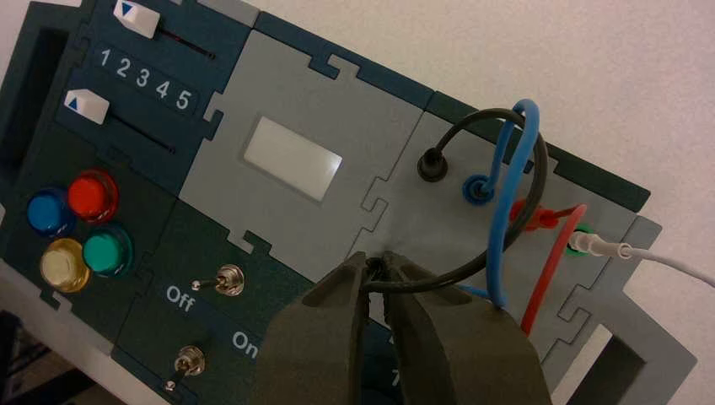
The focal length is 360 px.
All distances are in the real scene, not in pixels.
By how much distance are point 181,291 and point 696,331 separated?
31.6cm

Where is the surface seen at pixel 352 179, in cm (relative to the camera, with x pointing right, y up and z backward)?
(-0.2, 1.0, -17.7)

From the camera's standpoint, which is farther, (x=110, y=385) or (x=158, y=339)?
(x=110, y=385)

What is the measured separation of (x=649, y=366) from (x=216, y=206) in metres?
0.216

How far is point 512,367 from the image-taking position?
69 millimetres

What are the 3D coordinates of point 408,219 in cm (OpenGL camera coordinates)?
(2.5, -0.9, -17.1)

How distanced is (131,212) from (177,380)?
0.101m

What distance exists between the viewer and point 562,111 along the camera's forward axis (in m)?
0.234

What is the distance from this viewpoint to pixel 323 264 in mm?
182

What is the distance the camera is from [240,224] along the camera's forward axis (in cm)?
19.2

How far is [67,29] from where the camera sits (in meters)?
0.214

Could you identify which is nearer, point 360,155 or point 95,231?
point 360,155

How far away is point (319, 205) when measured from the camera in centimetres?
18.2

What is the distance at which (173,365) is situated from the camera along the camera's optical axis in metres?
0.206

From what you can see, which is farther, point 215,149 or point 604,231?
point 215,149

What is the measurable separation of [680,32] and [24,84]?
0.411 metres

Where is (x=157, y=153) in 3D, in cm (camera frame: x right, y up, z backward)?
(-11.3, 2.7, -20.3)

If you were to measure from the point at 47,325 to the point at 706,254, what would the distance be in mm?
532

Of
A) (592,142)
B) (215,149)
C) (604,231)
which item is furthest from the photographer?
(592,142)

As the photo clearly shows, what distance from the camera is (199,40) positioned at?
194mm

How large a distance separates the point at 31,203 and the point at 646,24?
39.5cm

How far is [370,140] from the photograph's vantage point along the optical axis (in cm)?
17.5

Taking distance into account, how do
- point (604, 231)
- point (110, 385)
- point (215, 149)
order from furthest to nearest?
point (110, 385) → point (215, 149) → point (604, 231)
